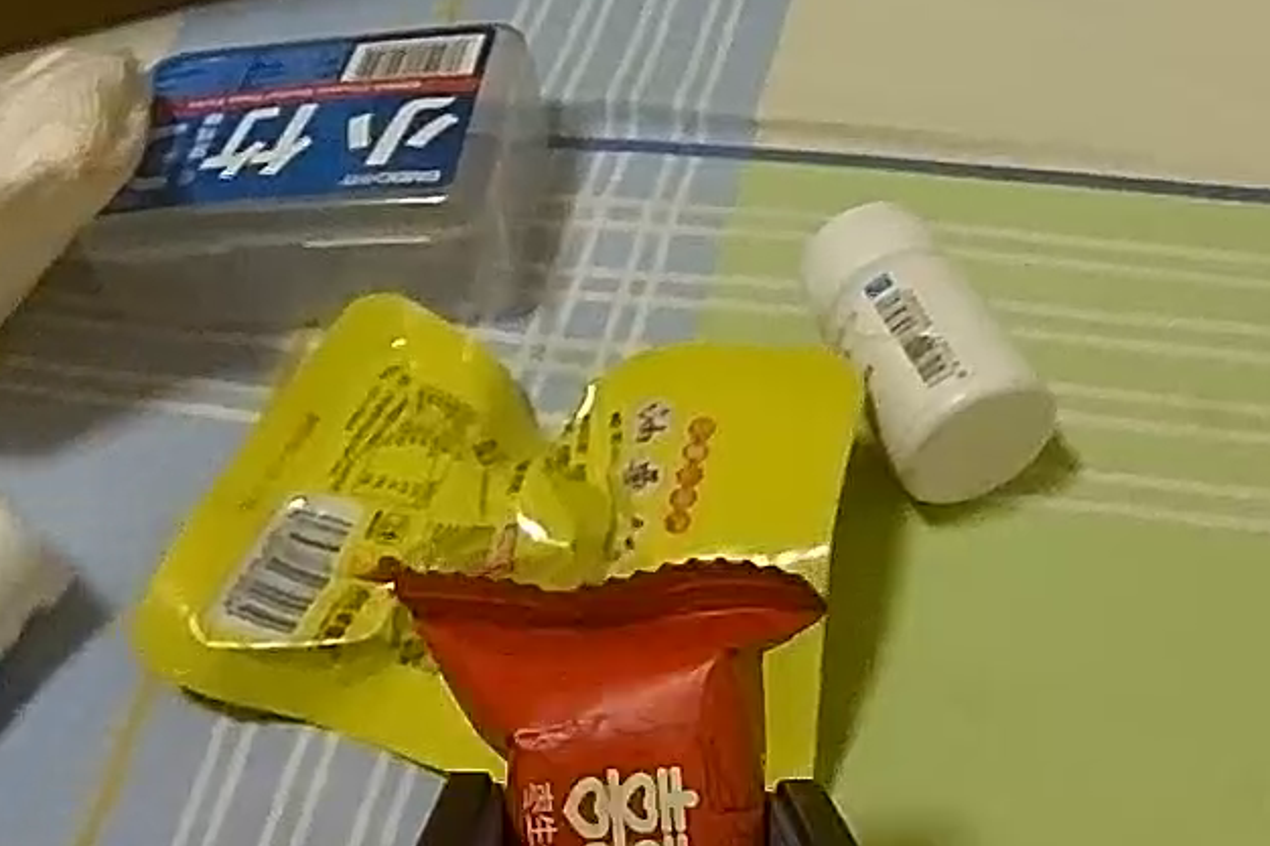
direction to move the red candy packet located at (617, 700) to reach the small white bottle located at (956, 398), left or right: right
Vertical direction in the photo, the red candy packet located at (617, 700) to the small white bottle located at (956, 398): up.
For it to be horizontally centred in the picture, the yellow bag located at (404, 445) would have to travel to the right.
the depth move for the small white bottle located at (956, 398) to reach the red candy packet located at (617, 700), relative to the camera, is closer
In terms of distance from the viewer, the red candy packet located at (617, 700) is, compared with the yellow bag located at (404, 445), closer.
Considering only the image's vertical axis, the way the yellow bag located at (404, 445) lies from the red candy packet located at (617, 700) is up.
